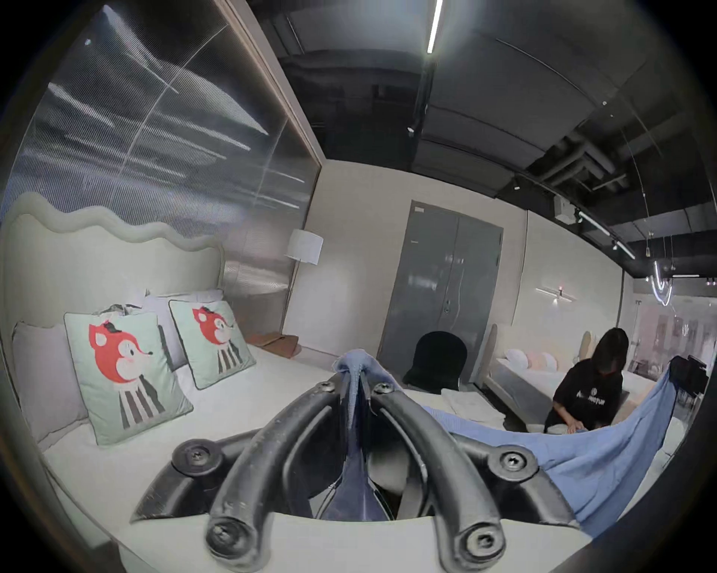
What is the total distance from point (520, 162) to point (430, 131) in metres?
1.076

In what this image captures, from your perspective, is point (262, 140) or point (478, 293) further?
point (478, 293)

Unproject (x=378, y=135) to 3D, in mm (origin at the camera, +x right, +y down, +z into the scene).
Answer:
(291, -2305, 2707)

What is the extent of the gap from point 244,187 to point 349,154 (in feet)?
6.329

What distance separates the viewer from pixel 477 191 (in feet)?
8.625

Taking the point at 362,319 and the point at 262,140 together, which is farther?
the point at 362,319

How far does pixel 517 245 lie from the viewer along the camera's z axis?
2569 mm

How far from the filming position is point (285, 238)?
7.826ft

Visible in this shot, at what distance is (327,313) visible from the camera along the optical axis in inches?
108.31

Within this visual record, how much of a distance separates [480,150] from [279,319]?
316.3 cm

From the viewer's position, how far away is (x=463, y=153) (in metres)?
1.937

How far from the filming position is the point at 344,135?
277.6 centimetres

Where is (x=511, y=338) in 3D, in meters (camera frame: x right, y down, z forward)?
(2.106, 0.718, 2.403)

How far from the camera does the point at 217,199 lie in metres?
1.183

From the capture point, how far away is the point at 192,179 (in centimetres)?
90.8

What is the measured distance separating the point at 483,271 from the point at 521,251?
780 mm

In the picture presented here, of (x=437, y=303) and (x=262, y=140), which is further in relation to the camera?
(x=437, y=303)

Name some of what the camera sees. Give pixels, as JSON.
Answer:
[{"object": "white bed", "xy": [116, 476]}]
